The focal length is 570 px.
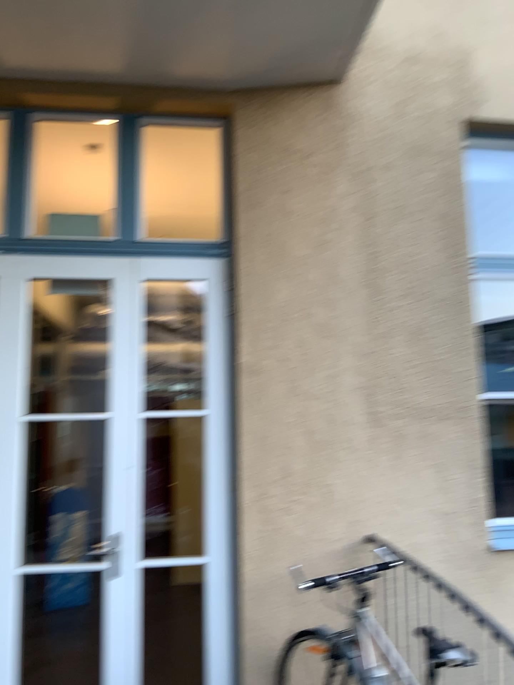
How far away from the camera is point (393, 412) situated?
10.3ft

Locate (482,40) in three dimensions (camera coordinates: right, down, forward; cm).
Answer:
(138, -180, 348)

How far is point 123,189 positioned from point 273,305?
1.18m

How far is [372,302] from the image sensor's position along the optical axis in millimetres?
3199

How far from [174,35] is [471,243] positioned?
1.99m

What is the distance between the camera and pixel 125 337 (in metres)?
3.17

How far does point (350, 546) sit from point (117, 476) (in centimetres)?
130

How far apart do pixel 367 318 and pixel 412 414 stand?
586mm

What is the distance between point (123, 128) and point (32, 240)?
33.7 inches

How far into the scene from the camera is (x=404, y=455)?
10.2 feet

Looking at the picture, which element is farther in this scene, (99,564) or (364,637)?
(99,564)

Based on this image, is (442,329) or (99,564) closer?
(99,564)

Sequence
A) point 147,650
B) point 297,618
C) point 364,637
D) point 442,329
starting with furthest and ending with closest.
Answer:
point 147,650 → point 442,329 → point 297,618 → point 364,637

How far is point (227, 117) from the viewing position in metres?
3.34

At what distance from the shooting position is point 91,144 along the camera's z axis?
384cm

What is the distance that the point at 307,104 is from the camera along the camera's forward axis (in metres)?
3.32

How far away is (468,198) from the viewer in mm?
3373

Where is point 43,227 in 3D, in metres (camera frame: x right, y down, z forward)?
(-1.24, -0.63, 3.32)

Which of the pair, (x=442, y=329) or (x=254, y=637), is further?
(x=442, y=329)

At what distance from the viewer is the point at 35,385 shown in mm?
3146

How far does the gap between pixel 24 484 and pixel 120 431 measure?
0.57 m

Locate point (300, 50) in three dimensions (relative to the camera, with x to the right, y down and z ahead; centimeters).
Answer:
(24, -153, 307)

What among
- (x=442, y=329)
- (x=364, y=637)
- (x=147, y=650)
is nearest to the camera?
(x=364, y=637)
